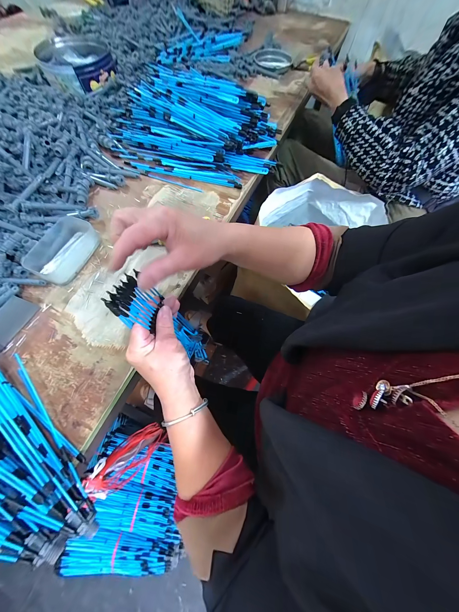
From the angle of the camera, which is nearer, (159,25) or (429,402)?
(429,402)

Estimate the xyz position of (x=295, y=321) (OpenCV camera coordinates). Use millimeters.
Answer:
(167, 39, 506)

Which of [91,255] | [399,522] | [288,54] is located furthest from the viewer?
[288,54]

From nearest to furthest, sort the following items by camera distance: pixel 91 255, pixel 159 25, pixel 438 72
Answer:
1. pixel 91 255
2. pixel 438 72
3. pixel 159 25

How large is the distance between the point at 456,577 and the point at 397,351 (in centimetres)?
10.9

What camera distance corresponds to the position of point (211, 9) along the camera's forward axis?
99.8cm

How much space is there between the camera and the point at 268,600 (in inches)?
6.24

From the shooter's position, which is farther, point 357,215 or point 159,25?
point 159,25

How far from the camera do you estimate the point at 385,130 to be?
443 millimetres

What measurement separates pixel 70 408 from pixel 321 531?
1.039 ft

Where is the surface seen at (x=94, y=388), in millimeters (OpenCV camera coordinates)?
(-194, 118, 288)

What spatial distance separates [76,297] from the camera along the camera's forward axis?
345 millimetres

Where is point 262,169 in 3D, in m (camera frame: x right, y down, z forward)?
(0.077, -0.320, 0.470)

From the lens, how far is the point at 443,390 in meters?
0.122

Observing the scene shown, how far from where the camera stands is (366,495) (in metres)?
0.116

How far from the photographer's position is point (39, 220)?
0.376 meters

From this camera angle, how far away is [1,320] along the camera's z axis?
308 mm

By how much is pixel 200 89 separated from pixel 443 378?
662 millimetres

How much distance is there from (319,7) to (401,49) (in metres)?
0.556

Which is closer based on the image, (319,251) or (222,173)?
(319,251)

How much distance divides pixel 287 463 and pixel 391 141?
25.23 inches

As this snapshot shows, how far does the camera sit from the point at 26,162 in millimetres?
409

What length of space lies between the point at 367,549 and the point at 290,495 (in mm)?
56
